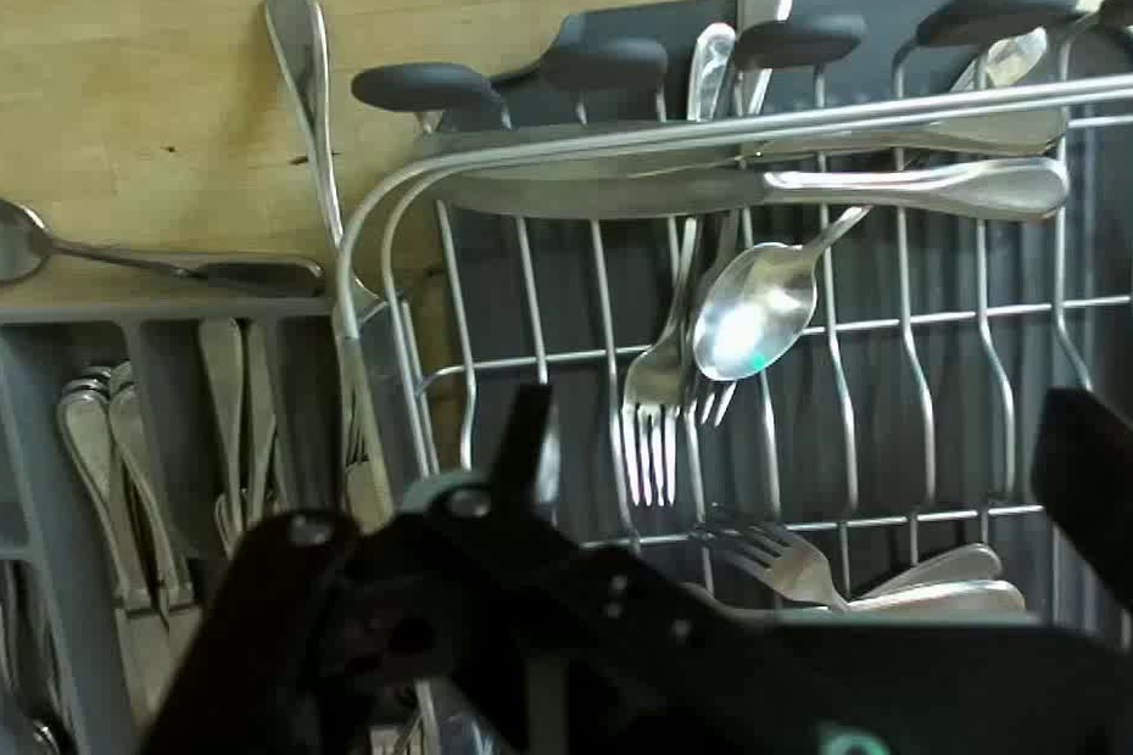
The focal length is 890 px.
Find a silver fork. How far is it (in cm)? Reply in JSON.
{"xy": [760, 546], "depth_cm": 38.8}
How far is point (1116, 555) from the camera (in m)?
0.13
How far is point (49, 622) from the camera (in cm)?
46.7
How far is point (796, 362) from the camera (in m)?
0.37
